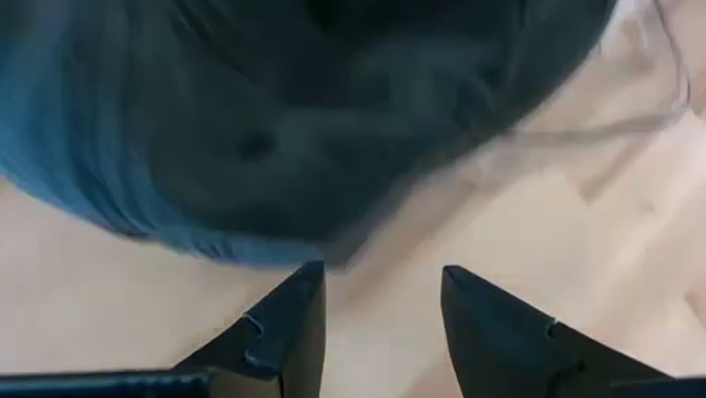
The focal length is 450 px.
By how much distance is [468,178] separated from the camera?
281 mm

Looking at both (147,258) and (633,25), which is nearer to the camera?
(147,258)

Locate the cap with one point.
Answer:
[291,91]

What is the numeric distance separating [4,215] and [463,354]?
0.704ft

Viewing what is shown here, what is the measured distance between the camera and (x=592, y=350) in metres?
0.066

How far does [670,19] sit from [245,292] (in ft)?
1.417

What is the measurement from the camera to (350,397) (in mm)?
219

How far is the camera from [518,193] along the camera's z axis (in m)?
0.288

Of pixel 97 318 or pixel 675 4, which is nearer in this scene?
pixel 97 318

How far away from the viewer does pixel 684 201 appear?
32.8 cm

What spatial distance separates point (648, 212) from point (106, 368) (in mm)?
348

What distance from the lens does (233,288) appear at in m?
0.220

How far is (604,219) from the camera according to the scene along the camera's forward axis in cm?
30.2

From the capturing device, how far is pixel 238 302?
218 mm

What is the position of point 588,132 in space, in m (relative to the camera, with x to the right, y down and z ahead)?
(0.171, -0.048, 0.323)

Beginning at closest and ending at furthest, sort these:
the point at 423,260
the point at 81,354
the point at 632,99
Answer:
the point at 81,354 < the point at 423,260 < the point at 632,99

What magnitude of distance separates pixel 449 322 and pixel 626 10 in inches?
15.88

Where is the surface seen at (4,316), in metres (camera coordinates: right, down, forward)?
(-0.151, 0.051, 0.189)
